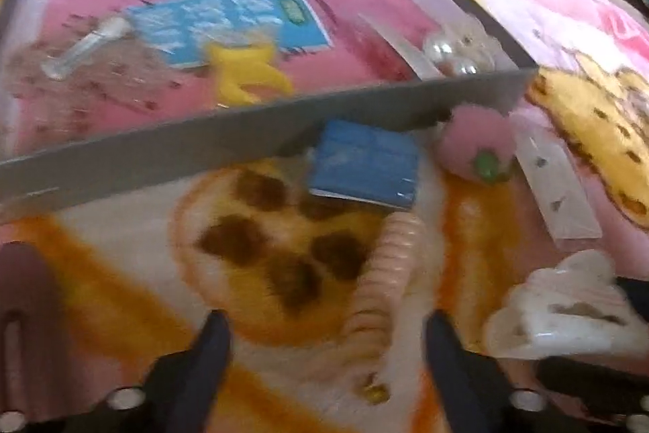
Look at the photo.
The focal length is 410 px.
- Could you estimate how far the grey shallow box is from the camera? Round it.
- Approximately 6 inches.
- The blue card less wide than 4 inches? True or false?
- true
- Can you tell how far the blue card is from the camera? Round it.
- 6 inches, roughly.
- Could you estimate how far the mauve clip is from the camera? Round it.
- Somewhere near 4 inches.
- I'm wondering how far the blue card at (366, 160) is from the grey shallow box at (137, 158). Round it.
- approx 4 inches
